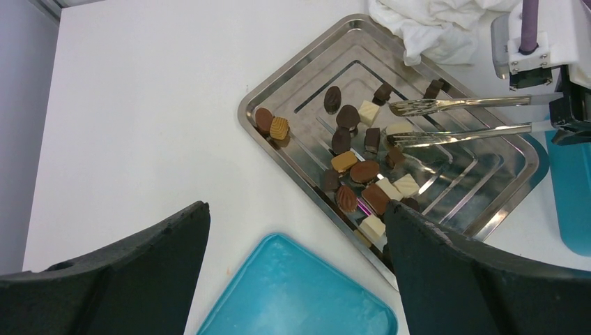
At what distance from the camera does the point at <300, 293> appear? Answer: 35.3 cm
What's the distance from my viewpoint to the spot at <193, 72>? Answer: 47.1 cm
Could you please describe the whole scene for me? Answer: A metal tray holding many small brown, tan and cream pieces sits on a white table, with a robot arm's metal tongs reaching into it from the right. A blue-teal container is at the bottom and another is at the right edge, with a crumpled white cloth near the top. Two dark gripper fingers show in the foreground.
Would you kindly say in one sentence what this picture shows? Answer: Metal tongs on a robot arm reach among small brown and cream pieces in a metal tray on a white table, with blue-teal containers nearby.
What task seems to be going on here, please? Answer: Picking up small pieces with tongs
